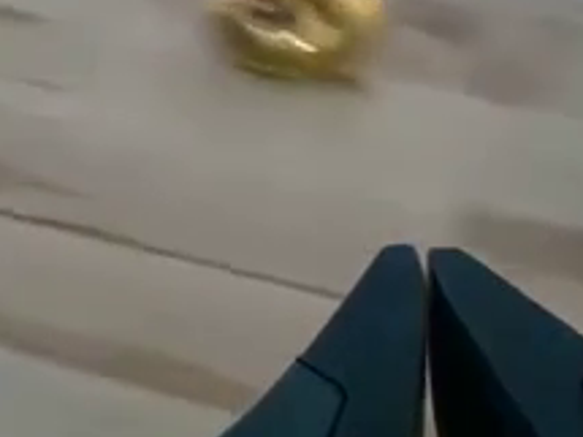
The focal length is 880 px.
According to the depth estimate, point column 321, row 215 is 12.2 inches from the camera.
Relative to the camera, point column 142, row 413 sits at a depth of 11.3 inches.
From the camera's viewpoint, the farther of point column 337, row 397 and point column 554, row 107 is point column 554, row 107.
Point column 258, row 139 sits 12.8 inches from the camera.
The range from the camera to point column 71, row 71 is 13.8 inches.
